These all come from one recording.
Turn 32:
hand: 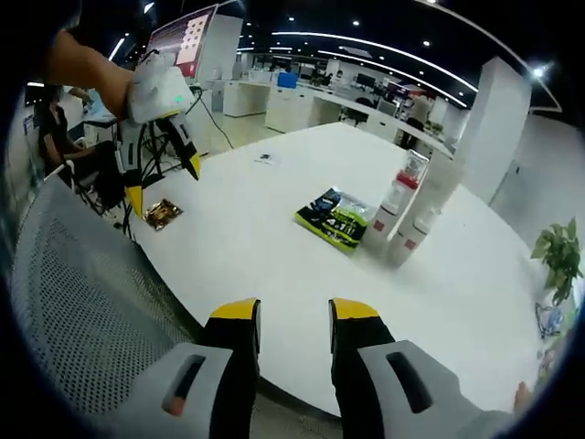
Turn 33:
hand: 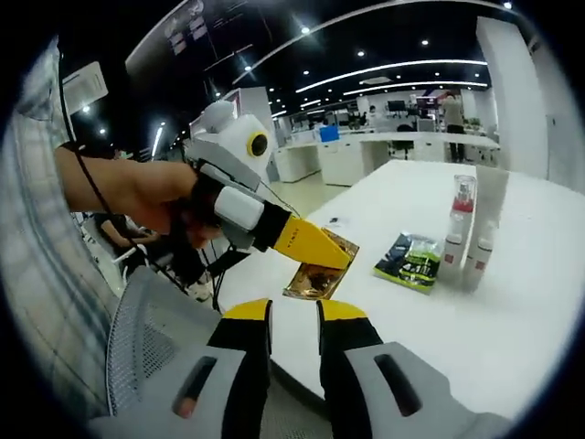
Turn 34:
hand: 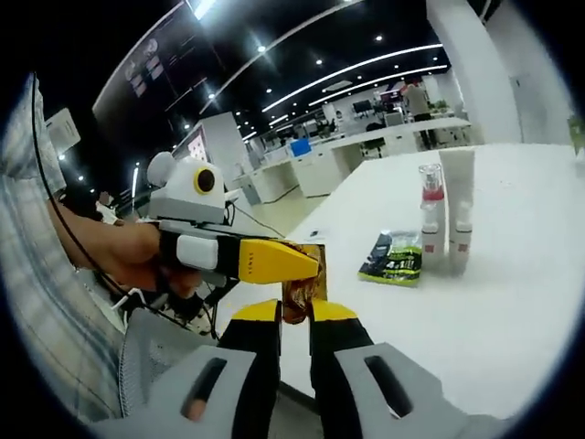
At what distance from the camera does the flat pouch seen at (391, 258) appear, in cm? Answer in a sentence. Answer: I'd say 33.1 centimeters.
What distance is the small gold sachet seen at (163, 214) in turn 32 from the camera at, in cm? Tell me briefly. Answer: Estimated at 27.4 centimeters.
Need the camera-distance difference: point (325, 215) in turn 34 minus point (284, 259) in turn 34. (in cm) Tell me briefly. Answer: 51.8 centimeters, approximately.
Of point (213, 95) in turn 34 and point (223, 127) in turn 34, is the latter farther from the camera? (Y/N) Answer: Y
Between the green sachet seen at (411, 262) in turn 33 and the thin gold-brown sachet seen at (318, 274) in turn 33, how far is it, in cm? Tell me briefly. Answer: Around 27.2 centimeters.
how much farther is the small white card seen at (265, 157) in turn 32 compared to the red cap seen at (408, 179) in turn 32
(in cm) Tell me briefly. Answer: Looks like 24.0 centimeters.
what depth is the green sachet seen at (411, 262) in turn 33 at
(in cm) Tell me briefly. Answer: 30.5 centimeters from the camera.
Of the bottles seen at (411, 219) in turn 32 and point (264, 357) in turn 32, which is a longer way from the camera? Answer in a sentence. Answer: The bottles seen at (411, 219) in turn 32 is further away.
